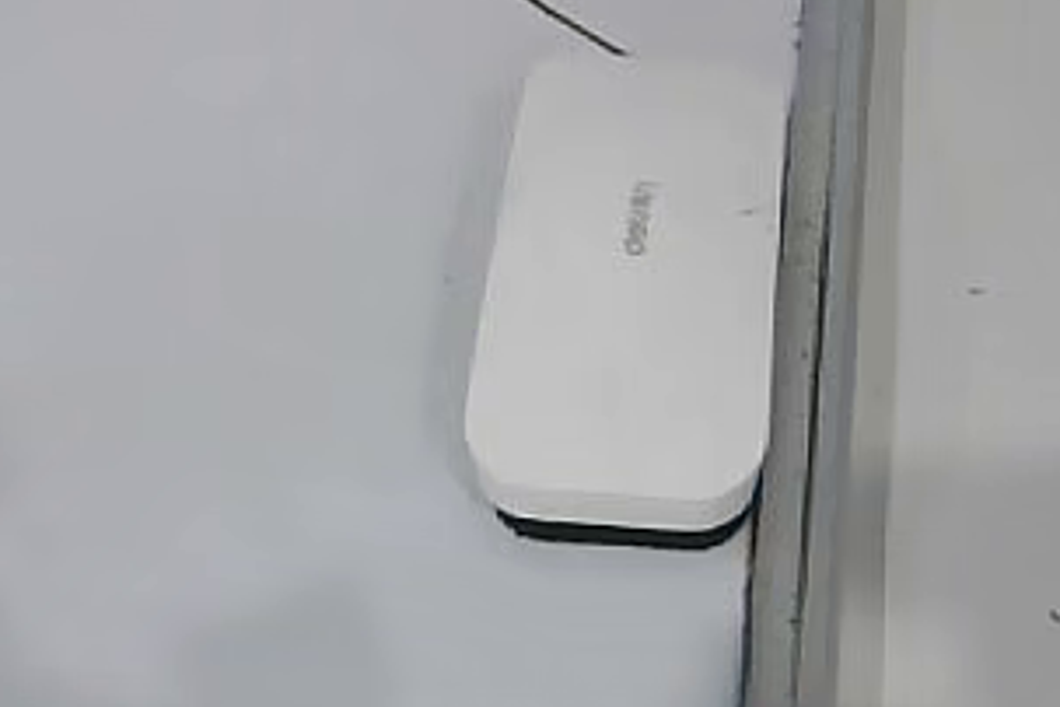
How wide does the hand have to open to take the white eraser @ (624, 348)?
A) 4cm
B) 2cm
C) 6cm
D) 1cm
C
What distance is the white eraser @ (624, 348) from the camera at?
A) 36cm
B) 77cm
A
